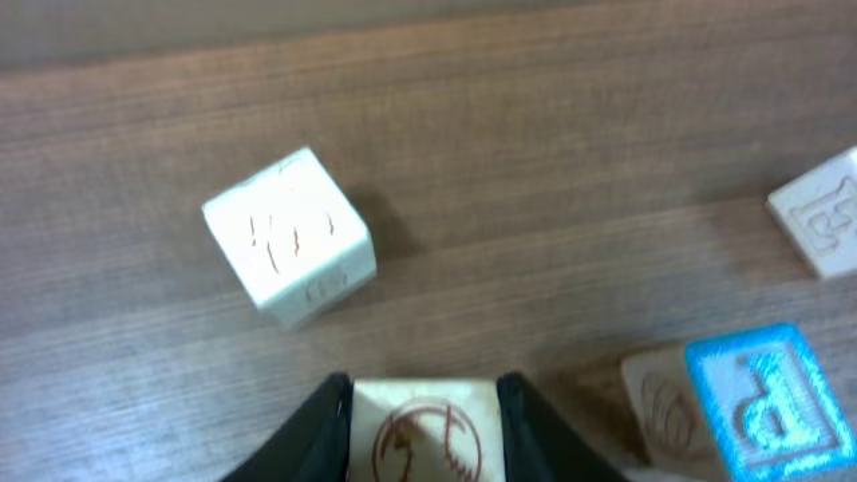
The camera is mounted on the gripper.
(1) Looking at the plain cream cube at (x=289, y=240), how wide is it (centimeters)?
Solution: 3.1 cm
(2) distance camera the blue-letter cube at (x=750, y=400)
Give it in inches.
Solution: 3.7 in
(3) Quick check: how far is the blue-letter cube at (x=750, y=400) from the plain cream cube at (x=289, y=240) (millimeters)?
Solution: 110 mm
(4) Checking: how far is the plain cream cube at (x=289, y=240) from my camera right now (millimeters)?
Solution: 105 mm
